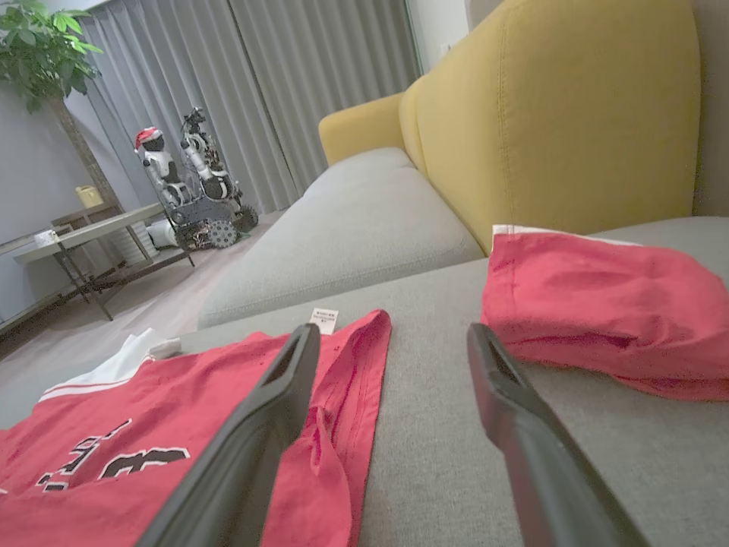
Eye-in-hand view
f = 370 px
depth separation the surface at column 440, row 459 to the surface at column 93, row 140: 3.11 m
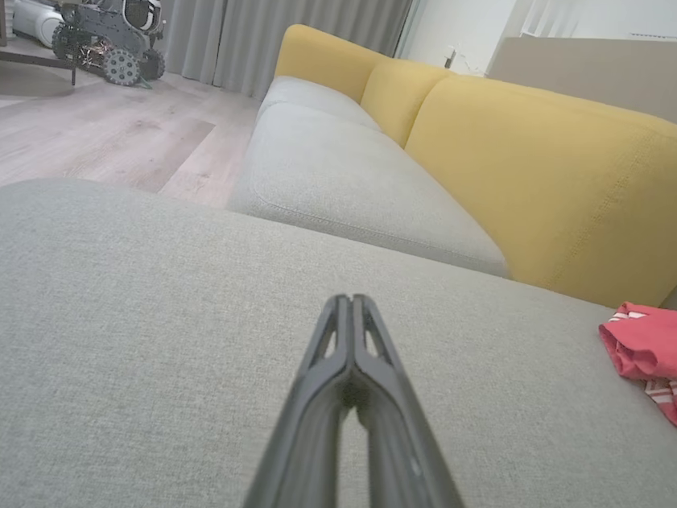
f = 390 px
depth separation the surface at column 296, row 222 to the surface at column 136, row 26: 1.79 m
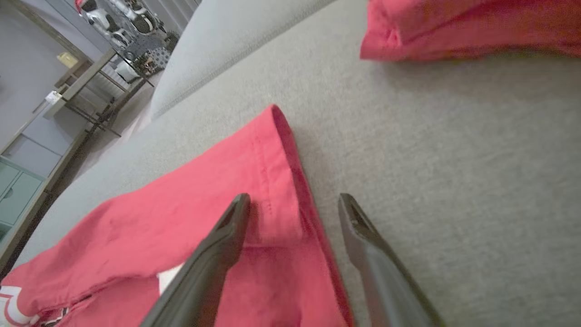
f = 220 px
depth separation the surface at column 446, row 150 to the surface at column 381, row 71: 0.05 m
